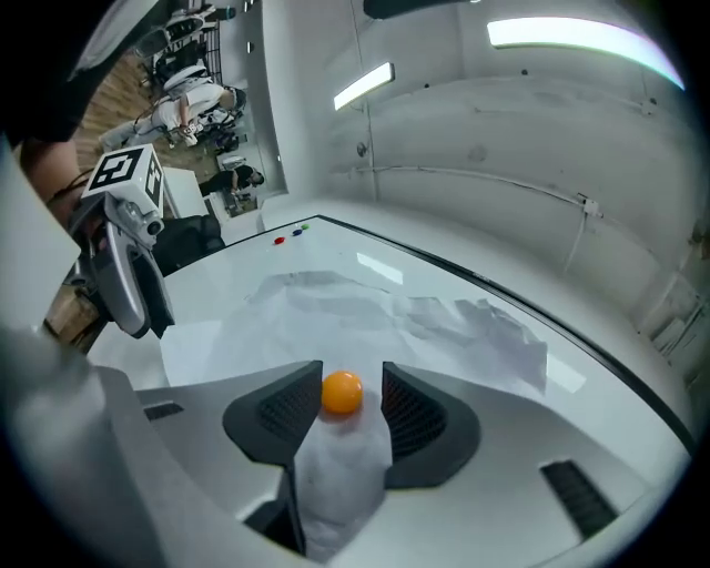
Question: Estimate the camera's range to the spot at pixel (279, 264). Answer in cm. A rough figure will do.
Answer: approx. 31 centimeters

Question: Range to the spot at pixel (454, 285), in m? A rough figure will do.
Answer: approx. 0.18 meters

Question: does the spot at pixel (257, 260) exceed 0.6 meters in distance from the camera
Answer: no

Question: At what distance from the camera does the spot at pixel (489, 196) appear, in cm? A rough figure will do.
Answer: approx. 110 centimeters

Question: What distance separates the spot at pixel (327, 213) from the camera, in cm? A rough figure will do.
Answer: approx. 205 centimeters

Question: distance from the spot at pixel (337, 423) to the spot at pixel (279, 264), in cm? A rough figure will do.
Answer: approx. 28 centimeters

